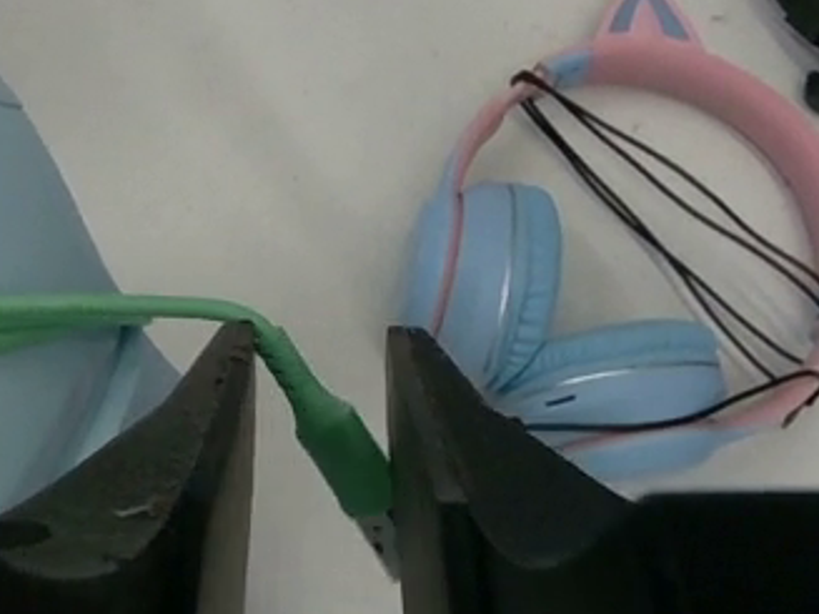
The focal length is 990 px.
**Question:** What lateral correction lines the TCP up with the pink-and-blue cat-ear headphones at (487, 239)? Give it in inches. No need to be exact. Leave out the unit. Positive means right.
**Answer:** 2

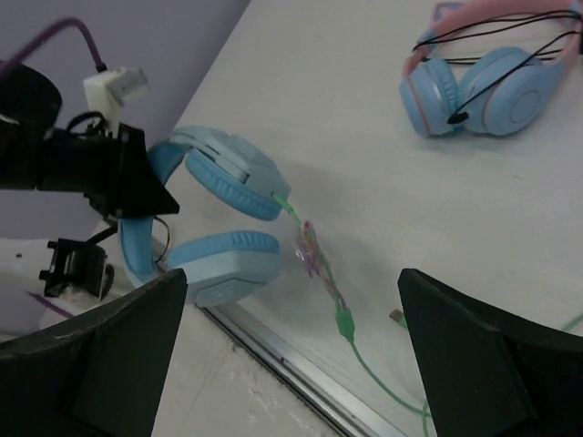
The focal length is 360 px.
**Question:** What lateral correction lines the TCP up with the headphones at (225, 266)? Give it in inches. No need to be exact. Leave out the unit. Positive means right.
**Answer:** -2

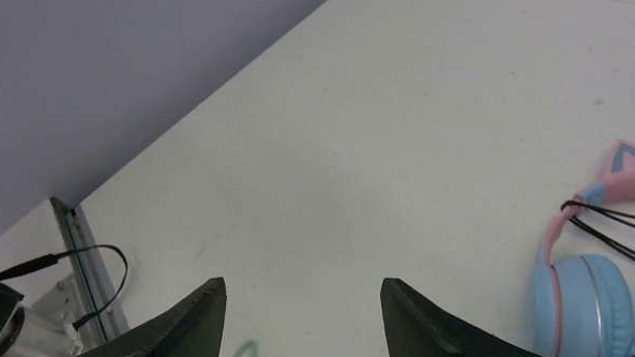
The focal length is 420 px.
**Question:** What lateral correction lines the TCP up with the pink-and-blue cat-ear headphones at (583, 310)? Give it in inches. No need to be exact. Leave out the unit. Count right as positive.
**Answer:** 7

